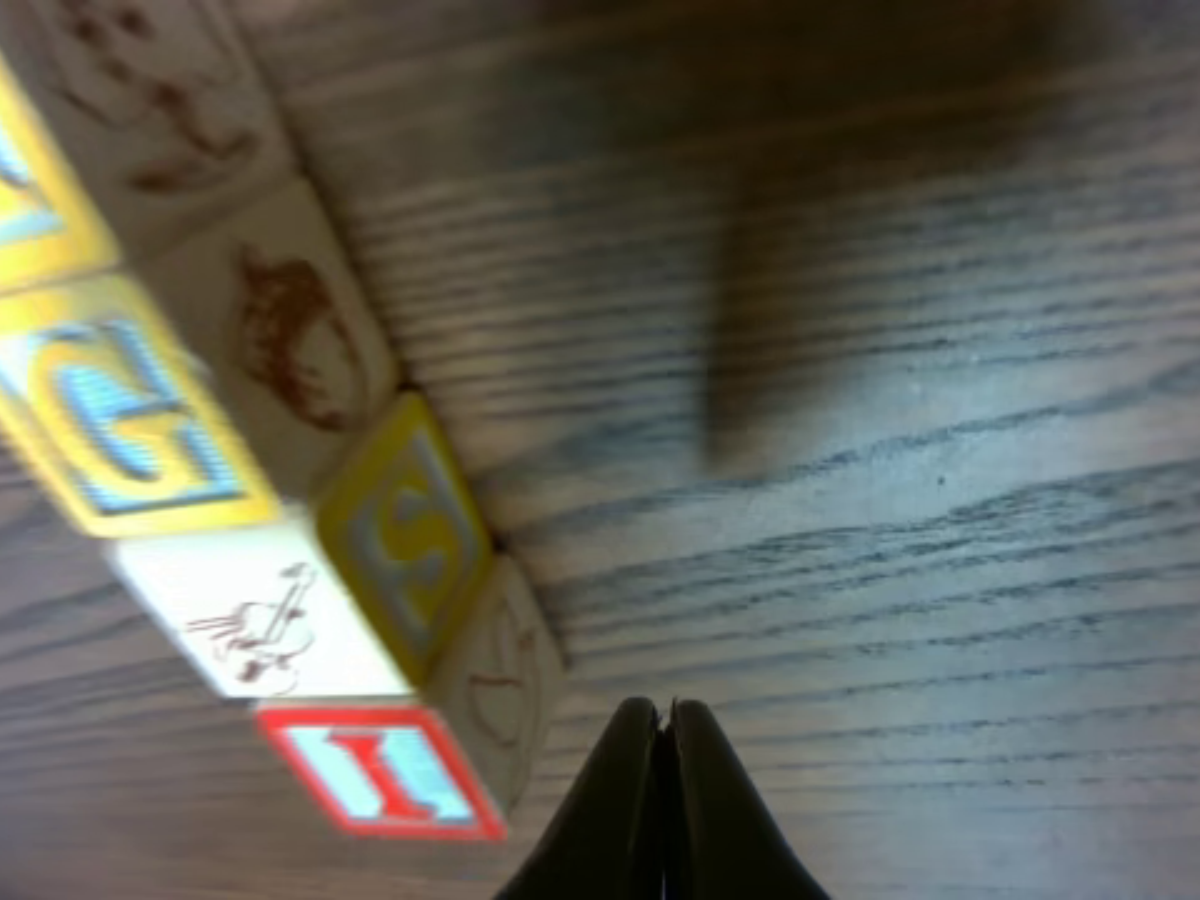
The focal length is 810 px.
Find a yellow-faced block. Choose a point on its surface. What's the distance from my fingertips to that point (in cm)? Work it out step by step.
Where the fingertips would meet: pixel (658, 745), depth ~ 9.5 cm
Yellow-faced block: pixel (63, 358), depth ~ 8.1 cm
Forward = object depth - fingertip depth = 8.1 - 9.5 = -1.4 cm
Right of the fingertips ~ -6.0 cm
Down from the fingertips ~ -4.4 cm
Straight-line distance = sqrt(forward**2 + right**2 + down**2) = sqrt((-1.4)**2 + (-6.0)**2 + (-4.4)**2) = 7.6 cm
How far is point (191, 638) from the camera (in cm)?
10.4
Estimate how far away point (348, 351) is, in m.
0.101
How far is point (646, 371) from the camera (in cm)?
10.5
